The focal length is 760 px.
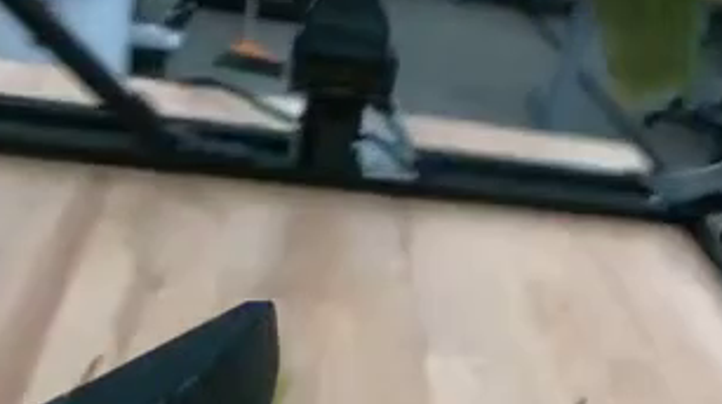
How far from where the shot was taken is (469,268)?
2.016 ft

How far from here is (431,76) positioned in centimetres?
331.3

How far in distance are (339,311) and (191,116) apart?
0.287 meters

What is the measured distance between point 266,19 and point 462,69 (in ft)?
2.971

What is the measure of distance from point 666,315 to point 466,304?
0.573ft

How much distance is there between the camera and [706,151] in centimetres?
313.7

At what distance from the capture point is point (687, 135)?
325.2cm

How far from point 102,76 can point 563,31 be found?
3858 mm

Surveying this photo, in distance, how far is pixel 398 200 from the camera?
0.688 m

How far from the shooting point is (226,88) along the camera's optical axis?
809 mm

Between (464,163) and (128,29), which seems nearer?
(464,163)

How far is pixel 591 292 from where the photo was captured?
615mm

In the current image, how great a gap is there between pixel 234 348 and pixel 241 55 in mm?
3067

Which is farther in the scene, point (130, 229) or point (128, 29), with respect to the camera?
point (128, 29)

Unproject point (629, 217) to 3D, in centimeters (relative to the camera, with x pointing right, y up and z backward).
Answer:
(26.8, -1.5, -73.1)

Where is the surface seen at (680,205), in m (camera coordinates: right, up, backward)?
(0.321, -0.004, -0.728)

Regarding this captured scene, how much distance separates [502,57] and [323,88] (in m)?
3.167

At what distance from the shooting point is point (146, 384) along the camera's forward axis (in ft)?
0.265

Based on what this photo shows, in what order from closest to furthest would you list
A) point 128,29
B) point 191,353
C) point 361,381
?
point 191,353
point 361,381
point 128,29

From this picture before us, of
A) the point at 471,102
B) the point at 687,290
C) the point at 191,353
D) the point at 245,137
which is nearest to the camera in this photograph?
the point at 191,353

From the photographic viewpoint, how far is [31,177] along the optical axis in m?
0.628

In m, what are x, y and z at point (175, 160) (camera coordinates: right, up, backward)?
(-0.153, 0.035, -0.664)

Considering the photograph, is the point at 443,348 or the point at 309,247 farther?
the point at 309,247
